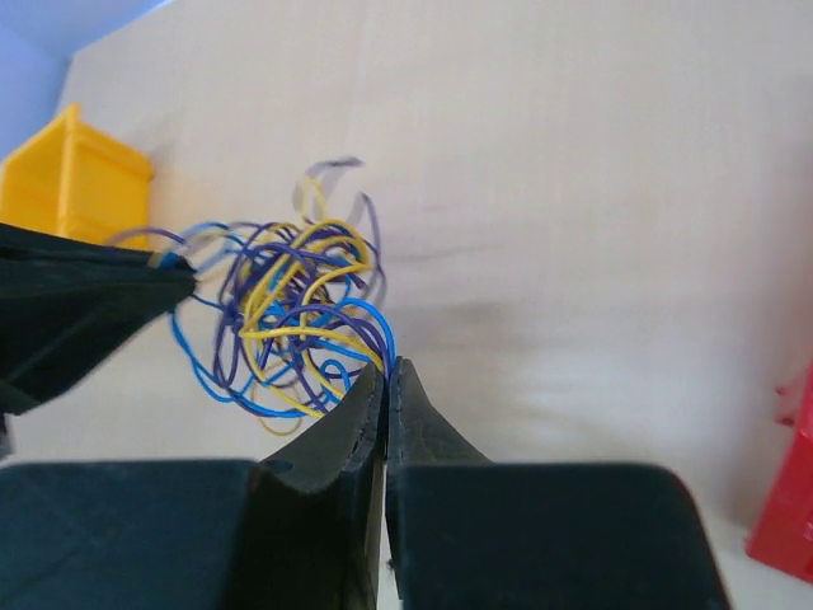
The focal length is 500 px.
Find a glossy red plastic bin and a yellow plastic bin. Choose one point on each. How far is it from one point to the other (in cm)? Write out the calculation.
Glossy red plastic bin: pixel (780, 543), depth ≈ 15.2 cm
Yellow plastic bin: pixel (78, 184), depth ≈ 40.3 cm
Gap across the image ≈ 41.9 cm
Depth gap = 40.3 - 15.2 = 25.1 cm
Straight-line distance = √(gap across the image² + depth gap²) = √(41.9² + 25.1²) = 48.8 cm
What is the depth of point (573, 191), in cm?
26.6
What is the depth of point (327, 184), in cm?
36.1
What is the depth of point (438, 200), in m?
0.31
